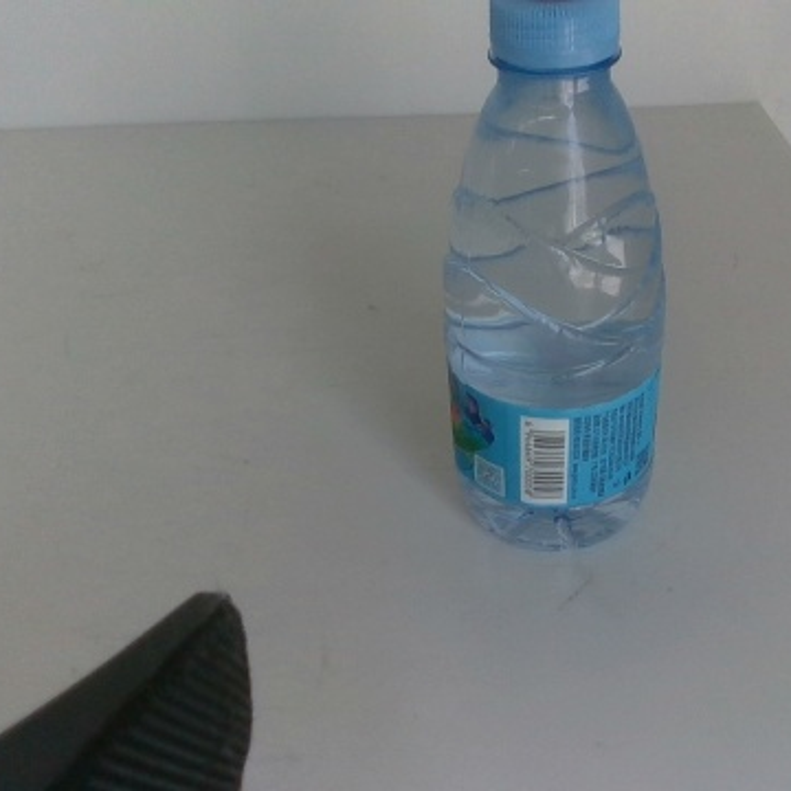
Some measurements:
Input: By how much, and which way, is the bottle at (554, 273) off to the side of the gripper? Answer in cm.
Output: Right 0.7 centimeters
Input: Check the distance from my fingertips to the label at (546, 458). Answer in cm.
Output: 17.0 centimeters
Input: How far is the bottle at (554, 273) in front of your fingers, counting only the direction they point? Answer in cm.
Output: 15.4 centimeters
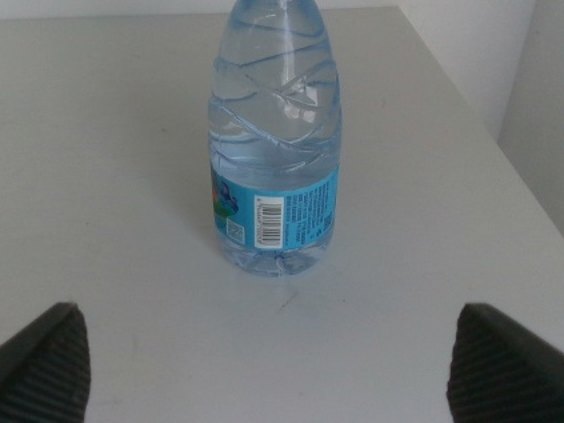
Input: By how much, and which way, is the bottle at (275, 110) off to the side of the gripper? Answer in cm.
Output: Right 0.7 centimeters
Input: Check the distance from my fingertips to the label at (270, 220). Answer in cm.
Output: 17.1 centimeters
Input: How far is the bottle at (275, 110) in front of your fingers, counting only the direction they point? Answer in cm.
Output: 15.6 centimeters
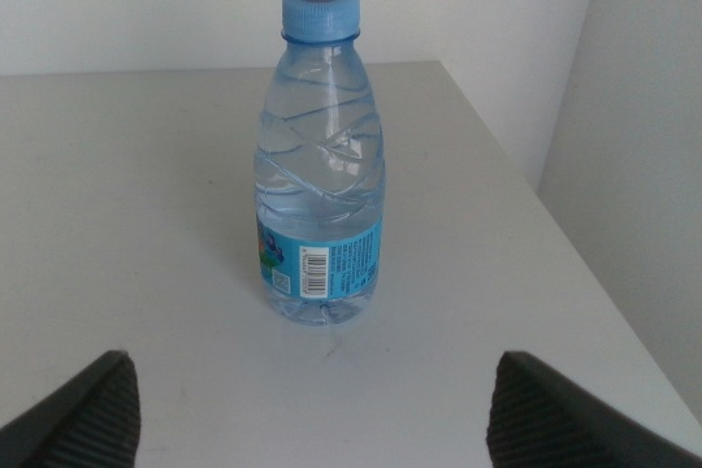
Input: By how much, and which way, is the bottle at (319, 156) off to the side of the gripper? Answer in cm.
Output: Right 0.7 centimeters
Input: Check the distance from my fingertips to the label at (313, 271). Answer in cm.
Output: 17.0 centimeters
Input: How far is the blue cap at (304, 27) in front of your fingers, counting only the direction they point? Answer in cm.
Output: 14.7 centimeters
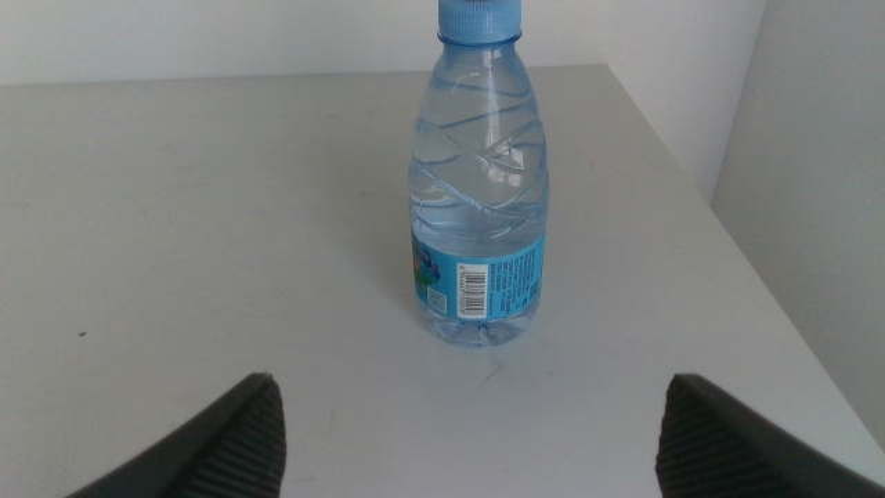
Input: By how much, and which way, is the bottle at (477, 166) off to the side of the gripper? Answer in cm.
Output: Right 0.7 centimeters
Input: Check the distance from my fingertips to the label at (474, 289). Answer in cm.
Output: 16.9 centimeters
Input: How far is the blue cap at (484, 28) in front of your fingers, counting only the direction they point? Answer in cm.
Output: 14.3 centimeters
